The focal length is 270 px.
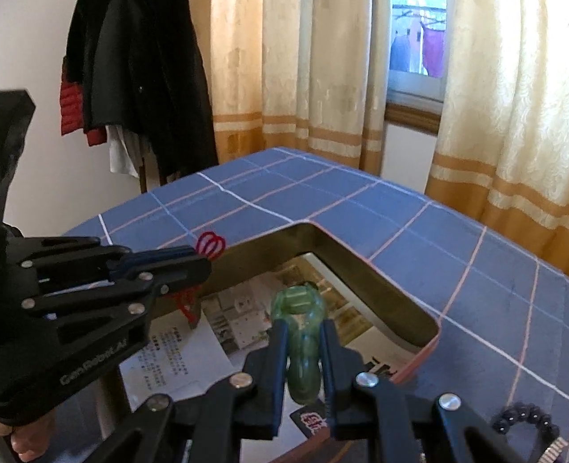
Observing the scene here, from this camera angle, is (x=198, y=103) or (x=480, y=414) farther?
(x=198, y=103)

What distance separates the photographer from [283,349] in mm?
88

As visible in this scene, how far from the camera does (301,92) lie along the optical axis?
765 mm

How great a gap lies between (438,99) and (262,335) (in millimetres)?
817

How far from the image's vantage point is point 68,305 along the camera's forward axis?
3.17 inches

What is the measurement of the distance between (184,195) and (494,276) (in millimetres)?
426

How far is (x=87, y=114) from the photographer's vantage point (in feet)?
2.205

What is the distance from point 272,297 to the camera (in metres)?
0.223

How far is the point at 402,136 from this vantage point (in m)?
0.730

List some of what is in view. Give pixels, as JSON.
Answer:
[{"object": "knobbly translucent green bangle", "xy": [302, 339]}]

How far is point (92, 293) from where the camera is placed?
0.304ft

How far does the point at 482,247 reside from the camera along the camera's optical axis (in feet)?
0.886

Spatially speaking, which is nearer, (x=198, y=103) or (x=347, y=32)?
(x=347, y=32)

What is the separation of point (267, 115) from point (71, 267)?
91.5cm

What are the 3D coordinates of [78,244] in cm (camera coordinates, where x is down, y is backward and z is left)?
(0.4, -12.9, 12.4)

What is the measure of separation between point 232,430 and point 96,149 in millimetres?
1320

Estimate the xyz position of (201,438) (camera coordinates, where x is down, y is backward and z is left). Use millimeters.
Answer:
(45, -46, 20)

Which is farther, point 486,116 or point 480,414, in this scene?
point 486,116
